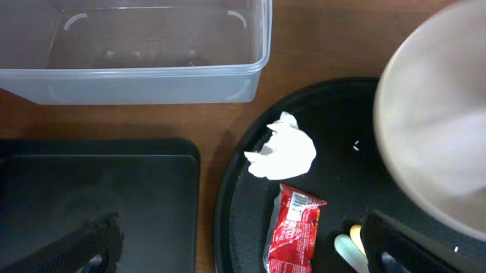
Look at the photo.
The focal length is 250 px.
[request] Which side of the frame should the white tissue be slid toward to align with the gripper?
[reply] Left.
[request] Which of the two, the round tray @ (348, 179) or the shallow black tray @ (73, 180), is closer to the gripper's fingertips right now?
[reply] The round tray.
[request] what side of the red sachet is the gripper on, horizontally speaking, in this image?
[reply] Left.
